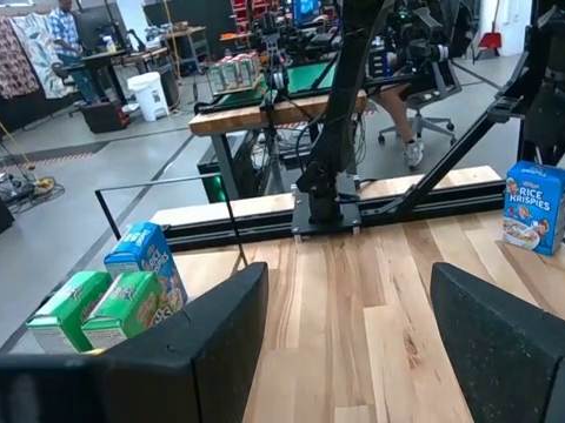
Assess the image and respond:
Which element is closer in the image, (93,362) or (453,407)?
(93,362)

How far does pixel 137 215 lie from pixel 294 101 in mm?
1794

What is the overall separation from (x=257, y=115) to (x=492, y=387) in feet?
5.36

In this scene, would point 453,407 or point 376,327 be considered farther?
point 376,327

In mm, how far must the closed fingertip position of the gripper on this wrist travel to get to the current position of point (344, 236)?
581

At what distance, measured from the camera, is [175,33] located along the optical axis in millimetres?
5294

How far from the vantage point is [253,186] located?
2103 mm

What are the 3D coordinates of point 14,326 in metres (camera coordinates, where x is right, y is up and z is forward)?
(-1.377, -0.594, 2.095)

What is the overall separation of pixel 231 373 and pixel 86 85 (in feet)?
19.48

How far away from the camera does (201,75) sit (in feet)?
19.36

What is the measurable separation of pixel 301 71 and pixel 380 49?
0.38 m

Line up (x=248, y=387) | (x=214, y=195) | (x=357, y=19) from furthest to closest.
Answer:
(x=214, y=195) > (x=357, y=19) > (x=248, y=387)

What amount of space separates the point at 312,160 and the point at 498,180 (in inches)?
14.58

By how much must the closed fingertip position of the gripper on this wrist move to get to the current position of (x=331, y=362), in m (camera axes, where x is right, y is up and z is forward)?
(0.039, -0.163, 0.348)

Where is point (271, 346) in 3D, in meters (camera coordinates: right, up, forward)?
(-0.014, -0.176, 0.500)

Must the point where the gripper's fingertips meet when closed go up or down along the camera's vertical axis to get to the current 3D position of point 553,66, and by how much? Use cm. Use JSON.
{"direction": "up", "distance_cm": 19.7}

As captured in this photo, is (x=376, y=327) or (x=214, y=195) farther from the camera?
(x=214, y=195)

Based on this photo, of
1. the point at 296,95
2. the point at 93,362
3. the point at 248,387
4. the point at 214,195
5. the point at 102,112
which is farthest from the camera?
the point at 102,112

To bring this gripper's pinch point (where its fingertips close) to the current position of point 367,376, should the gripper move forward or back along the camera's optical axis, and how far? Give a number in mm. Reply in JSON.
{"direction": "forward", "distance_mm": 318}

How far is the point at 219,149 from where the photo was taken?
172.4 cm

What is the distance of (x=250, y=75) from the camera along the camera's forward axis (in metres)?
1.79

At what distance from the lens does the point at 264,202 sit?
0.83 metres

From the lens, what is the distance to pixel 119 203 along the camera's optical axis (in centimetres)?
319.0

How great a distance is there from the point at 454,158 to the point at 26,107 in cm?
627.9

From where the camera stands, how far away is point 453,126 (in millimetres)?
3134

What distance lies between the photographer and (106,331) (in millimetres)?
342

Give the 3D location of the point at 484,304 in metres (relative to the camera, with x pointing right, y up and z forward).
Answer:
(0.042, -0.019, 0.074)
